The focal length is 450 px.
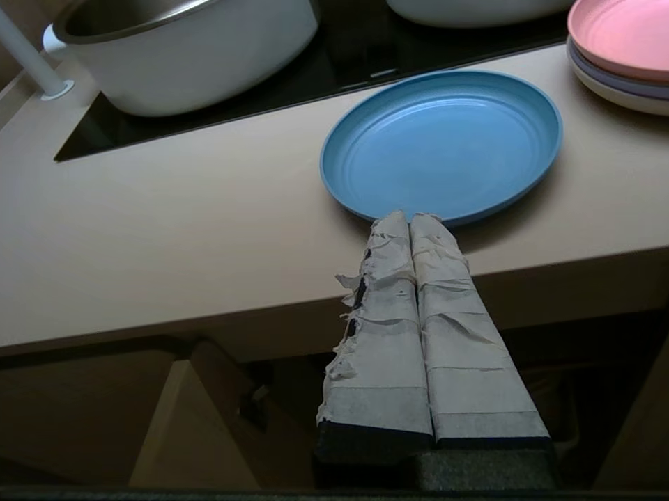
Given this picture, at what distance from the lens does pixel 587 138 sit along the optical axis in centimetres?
34.2

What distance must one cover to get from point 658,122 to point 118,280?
0.472m

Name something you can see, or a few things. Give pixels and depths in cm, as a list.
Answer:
- dish (442,143): 39.2 cm
- cabinet (196,424): 38.2 cm

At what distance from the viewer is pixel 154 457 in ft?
1.107

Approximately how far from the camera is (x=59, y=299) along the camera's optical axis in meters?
0.424

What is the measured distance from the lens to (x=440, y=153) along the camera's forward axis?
385 mm

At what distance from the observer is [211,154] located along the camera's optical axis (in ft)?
1.658

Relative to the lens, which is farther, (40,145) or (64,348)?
(40,145)

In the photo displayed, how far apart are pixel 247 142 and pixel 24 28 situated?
0.666 m

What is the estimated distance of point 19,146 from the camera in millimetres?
672

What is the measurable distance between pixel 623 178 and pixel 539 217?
66mm

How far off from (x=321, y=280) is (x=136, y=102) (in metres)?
0.380

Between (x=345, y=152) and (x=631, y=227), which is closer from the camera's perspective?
(x=631, y=227)

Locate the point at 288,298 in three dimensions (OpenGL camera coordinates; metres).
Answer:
(-0.033, -0.036, -0.340)

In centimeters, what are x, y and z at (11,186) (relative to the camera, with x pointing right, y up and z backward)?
(-40.5, 8.1, -59.9)

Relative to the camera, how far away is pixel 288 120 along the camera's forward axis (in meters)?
0.501

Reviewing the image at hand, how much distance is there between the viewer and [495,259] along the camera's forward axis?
0.297 meters

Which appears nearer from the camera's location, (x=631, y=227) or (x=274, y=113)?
(x=631, y=227)
